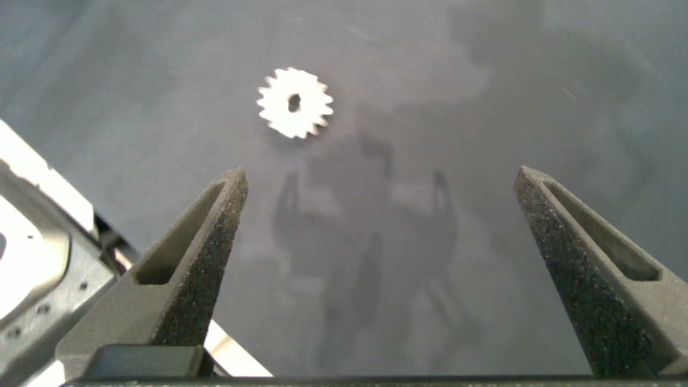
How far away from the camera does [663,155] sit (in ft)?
0.780

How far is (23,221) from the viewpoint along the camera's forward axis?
0.308 m

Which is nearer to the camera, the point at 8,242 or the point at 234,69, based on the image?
the point at 234,69

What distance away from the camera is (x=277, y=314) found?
26.7 cm

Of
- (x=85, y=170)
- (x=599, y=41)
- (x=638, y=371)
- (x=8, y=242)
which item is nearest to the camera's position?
(x=638, y=371)

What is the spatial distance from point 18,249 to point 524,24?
17.54 inches

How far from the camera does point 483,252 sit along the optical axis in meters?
0.253

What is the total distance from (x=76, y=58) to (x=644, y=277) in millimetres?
333

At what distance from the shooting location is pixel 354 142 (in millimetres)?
247

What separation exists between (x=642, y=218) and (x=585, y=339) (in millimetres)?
216

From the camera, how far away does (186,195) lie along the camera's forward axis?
25.8cm

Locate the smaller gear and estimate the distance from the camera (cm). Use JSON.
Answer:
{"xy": [295, 104], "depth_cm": 22.6}

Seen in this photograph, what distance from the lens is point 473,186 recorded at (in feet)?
0.811

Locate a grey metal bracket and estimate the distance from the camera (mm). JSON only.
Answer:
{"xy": [81, 268], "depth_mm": 329}

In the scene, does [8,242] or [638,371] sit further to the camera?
[8,242]

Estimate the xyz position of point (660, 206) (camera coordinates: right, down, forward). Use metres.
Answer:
(0.218, 0.009, 0.243)

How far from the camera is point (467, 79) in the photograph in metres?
0.238

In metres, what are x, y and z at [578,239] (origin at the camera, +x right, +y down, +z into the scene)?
(0.059, 0.012, 0.089)

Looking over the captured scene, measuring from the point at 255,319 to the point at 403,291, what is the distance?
116mm
